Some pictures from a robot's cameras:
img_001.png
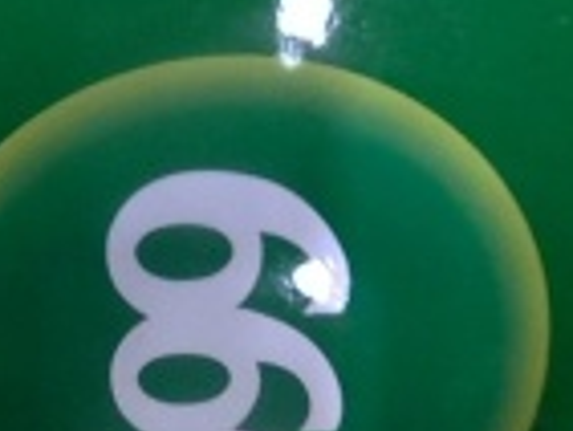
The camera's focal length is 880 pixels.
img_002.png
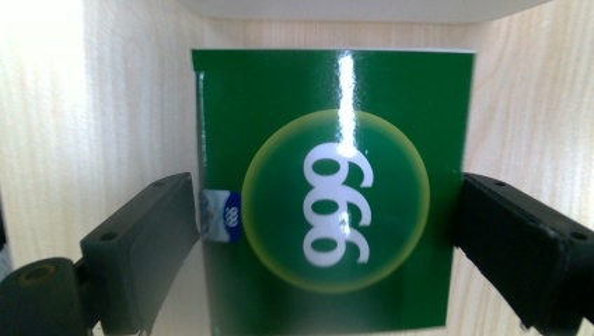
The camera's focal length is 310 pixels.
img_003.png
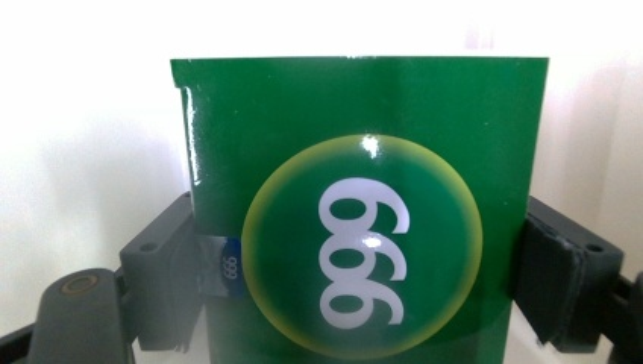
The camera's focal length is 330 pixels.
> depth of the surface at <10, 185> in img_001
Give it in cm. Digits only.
6.9
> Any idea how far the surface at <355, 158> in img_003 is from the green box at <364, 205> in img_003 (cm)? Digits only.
1.1
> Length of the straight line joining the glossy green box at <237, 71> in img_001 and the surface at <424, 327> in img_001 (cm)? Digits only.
2.7
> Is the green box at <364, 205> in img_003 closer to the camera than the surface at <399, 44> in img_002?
yes
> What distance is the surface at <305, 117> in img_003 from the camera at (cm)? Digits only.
6.9
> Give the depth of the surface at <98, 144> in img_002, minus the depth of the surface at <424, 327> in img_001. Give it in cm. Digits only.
7.7
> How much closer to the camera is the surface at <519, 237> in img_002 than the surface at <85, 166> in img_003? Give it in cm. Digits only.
11.4
